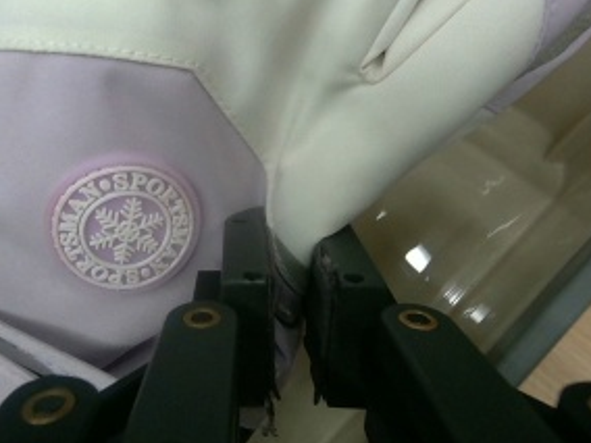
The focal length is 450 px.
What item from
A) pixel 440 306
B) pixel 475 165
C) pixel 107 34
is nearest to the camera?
pixel 107 34

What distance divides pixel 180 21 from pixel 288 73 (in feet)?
0.076

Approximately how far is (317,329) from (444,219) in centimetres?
10.8

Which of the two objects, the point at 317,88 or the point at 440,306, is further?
the point at 440,306

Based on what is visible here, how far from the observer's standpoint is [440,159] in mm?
191

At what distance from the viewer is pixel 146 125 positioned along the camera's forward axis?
85 millimetres

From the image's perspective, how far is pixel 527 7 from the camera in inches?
3.16

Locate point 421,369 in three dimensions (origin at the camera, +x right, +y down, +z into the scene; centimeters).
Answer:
(1.7, 2.0, 6.4)

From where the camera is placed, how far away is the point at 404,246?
0.177 m

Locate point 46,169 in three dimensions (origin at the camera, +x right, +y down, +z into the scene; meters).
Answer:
(-0.048, -0.010, 0.082)

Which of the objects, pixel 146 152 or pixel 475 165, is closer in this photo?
pixel 146 152

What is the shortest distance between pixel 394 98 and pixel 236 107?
0.099ft

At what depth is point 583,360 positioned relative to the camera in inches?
6.33

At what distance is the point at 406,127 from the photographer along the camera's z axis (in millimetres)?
89

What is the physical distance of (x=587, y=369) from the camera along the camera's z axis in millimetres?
160

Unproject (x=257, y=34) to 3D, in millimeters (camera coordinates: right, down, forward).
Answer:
(-8, -37, 88)

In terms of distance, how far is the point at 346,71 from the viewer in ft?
0.292

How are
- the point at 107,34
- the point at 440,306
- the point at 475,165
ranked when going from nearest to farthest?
the point at 107,34 → the point at 440,306 → the point at 475,165

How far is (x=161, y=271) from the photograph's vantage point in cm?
9.1

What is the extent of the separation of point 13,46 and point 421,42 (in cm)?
7.5
